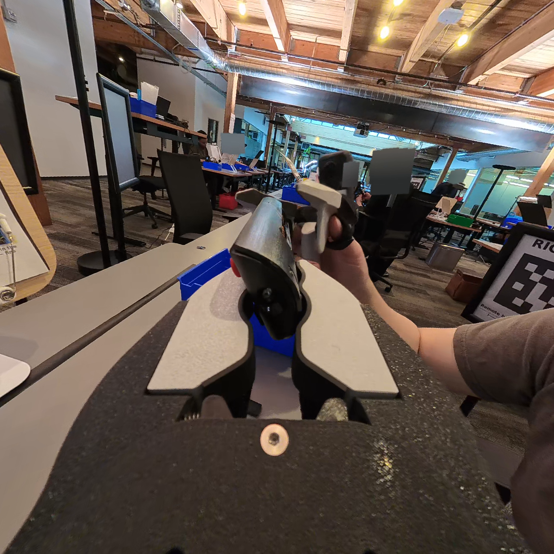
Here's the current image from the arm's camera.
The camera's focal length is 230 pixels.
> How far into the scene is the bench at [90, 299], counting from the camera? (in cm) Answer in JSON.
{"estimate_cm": 48.0}
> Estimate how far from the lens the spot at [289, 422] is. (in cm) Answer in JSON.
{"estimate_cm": 5.2}
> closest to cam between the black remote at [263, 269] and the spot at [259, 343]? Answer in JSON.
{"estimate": "black remote at [263, 269]"}
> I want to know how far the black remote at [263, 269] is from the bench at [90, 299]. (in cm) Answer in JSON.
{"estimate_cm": 55.0}
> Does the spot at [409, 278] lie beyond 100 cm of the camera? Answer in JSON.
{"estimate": true}
